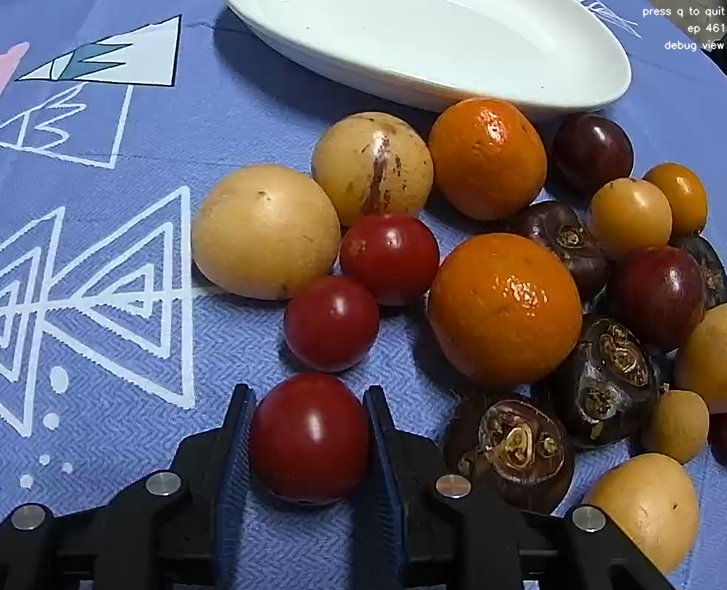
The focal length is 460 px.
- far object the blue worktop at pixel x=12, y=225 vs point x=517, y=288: The blue worktop at pixel x=12, y=225
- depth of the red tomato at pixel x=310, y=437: 0.100 meters
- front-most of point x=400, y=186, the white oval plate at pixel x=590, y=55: Point x=400, y=186
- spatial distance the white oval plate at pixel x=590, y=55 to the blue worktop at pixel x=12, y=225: 0.343 meters
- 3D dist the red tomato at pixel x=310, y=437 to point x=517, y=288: 0.065 meters
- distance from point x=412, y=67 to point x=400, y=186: 0.114 meters
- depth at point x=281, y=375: 0.133 meters
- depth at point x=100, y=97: 0.190 meters
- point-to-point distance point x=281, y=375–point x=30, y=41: 0.297 meters
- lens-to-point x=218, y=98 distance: 0.197 meters
